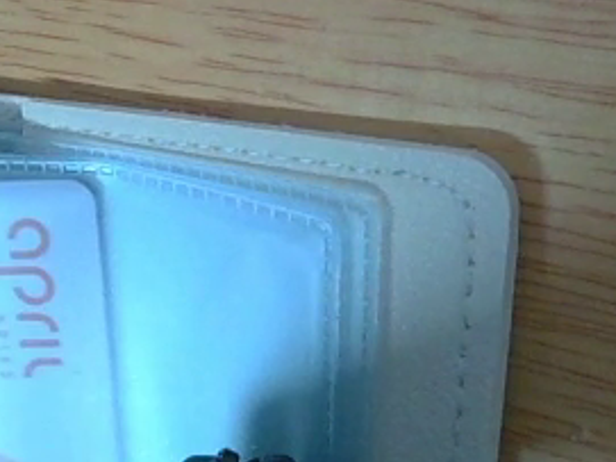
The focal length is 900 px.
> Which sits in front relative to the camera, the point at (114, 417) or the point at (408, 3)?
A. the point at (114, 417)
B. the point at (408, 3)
B
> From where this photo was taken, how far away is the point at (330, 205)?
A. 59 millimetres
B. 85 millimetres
B
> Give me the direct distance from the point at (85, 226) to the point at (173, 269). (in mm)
11 millimetres
